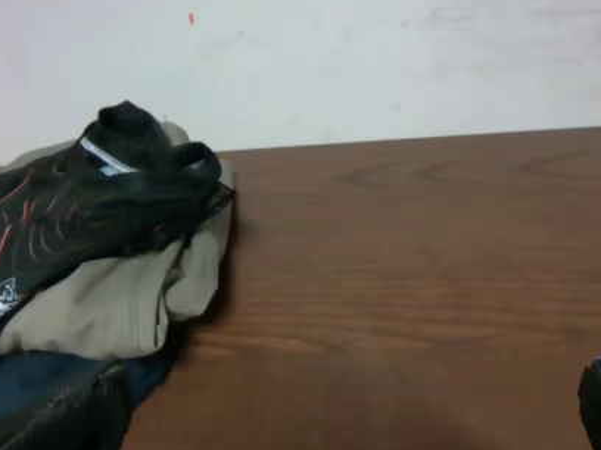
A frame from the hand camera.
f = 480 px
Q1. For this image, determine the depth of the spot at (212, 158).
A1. ~38.0 cm

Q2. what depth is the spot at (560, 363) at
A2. ~28.1 cm

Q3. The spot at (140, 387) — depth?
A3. ~31.3 cm

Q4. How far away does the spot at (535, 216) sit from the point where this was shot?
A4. ~41.5 cm

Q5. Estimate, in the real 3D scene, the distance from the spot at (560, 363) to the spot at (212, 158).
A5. ~28.4 cm

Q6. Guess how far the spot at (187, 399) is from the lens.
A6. ~30.9 cm

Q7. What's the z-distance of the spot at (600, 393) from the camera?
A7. ~8.4 cm

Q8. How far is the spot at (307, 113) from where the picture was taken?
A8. ~59.2 cm

